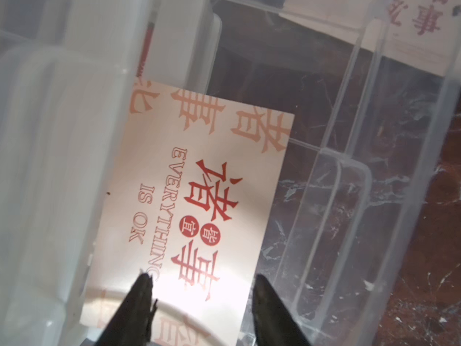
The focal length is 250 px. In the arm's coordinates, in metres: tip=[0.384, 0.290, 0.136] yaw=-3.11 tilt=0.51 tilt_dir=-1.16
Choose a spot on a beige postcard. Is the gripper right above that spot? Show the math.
Beige postcard: pixel (198, 211)
Going straight down, the gripper lands at: (217, 240)
Error right in the image ≈ -0.012 m
Error up in the image ≈ 0.014 m
Image right, in the arm's axes = (cos(yaw), sin(yaw)) = (cos(-3.11), sin(-3.11)) = (-1.000, -0.032)
Image up, in the arm's axes = (-sin(yaw), cos(yaw)) = (0.032, -1.000)
Move = error right × image right + error up × image up = -0.012 × (-1.000, -0.032) + 0.014 × (0.032, -1.000) = (0.012, -0.014) m
Goal = tip + move = (0.384, 0.290) + (0.012, -0.014) = (0.396, 0.276) m
Length of the move = √(0.012² + (-0.014)²) = 0.018 m
Lined up (within 0.02 m)? 0.018 < 0.02, so yes
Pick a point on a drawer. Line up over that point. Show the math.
Drawer: pixel (409, 157)
Going straight down, the gripper lands at: (217, 240)
Error right in the image ≈ 0.137 m
Error up in the image ≈ 0.043 m
Image right, in the arm's axes = (cos(yaw), sin(yaw)) = (cos(-3.11), sin(-3.11)) = (-1.000, -0.032)
Image up, in the arm's axes = (-sin(yaw), cos(yaw)) = (0.032, -1.000)
Move = error right × image right + error up × image up = 0.137 × (-1.000, -0.032) + 0.043 × (0.032, -1.000) = (-0.136, -0.047) m
Goal = tip + move = (0.384, 0.290) + (-0.136, -0.047) = (0.248, 0.243) m
Length of the move = √((-0.136)² + (-0.047)²) = 0.144 m
Already lined up (within 0.02 m)? 0.144 ≥ 0.02, so no
